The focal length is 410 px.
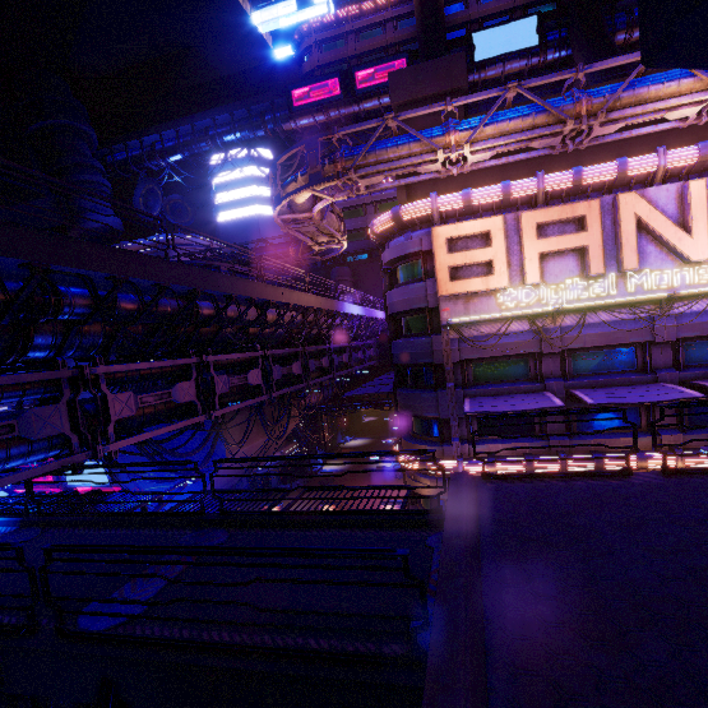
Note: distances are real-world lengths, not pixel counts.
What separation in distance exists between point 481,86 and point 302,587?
5489cm

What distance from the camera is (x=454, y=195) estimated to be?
20.6m

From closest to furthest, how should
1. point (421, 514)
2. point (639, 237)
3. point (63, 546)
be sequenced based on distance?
point (63, 546) → point (421, 514) → point (639, 237)

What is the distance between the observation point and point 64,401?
1043 cm

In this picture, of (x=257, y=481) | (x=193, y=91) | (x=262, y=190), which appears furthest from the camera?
(x=193, y=91)

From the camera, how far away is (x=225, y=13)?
71.6 meters

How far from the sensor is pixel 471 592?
429 cm

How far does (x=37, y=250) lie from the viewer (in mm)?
8335

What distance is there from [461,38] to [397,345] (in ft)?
132

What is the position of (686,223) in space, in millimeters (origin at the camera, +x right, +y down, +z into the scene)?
(14348, -5545, 17434)

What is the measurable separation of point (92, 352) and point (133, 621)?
8.68 metres

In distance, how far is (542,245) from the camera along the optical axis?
61.5 feet

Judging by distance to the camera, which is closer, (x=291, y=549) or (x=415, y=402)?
(x=291, y=549)

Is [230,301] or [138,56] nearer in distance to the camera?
[230,301]

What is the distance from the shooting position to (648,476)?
697cm

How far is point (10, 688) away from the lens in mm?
5328

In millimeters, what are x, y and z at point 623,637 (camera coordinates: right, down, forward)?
(2443, 2574, 3499)

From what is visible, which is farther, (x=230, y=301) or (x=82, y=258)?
(x=230, y=301)

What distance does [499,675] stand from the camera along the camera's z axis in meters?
3.27

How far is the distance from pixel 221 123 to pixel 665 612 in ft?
209

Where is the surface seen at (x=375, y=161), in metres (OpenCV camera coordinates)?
(1.00, -8.48, 18.55)

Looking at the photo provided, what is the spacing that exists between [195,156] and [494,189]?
4967 centimetres

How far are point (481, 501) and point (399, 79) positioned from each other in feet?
79.1
